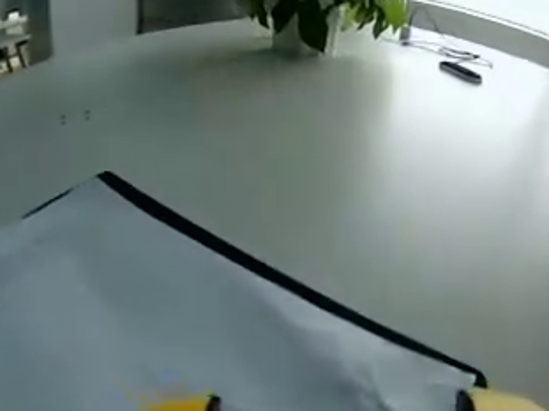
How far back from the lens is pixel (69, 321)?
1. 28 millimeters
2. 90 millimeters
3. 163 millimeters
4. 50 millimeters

3

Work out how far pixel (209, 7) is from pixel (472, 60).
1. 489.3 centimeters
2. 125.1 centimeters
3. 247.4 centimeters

3

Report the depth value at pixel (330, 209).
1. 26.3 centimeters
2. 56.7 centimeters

1

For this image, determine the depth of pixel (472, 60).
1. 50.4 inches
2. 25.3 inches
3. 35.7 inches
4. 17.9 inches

3

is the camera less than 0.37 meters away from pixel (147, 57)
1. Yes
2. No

2

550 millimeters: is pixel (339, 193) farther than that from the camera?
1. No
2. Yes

1

